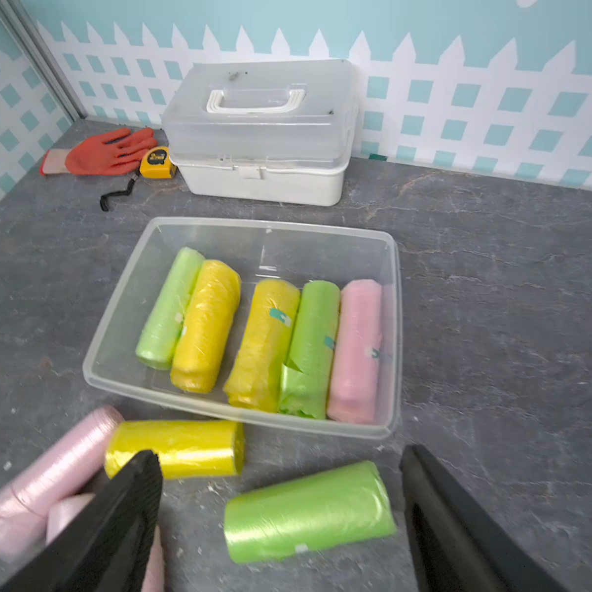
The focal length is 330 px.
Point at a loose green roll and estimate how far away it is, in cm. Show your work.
Location: (309, 512)
Endpoints: (224, 534), (388, 496)
Span in the image = √((388 − 224)² + (534 − 496)²) = 168 px
Physical span ≈ 14.2 cm
Depth = focal length × physical span ÷ span in the image = 330 × 14.2 ÷ 168 = 27.9 cm
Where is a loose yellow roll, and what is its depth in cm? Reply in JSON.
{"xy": [178, 449], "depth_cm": 31.6}
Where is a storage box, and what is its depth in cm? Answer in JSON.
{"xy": [264, 226], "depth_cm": 39.3}
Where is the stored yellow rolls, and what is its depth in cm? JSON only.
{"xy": [206, 328], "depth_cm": 37.8}
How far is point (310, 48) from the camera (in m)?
0.499
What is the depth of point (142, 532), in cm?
8.5
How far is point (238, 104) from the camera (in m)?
0.459
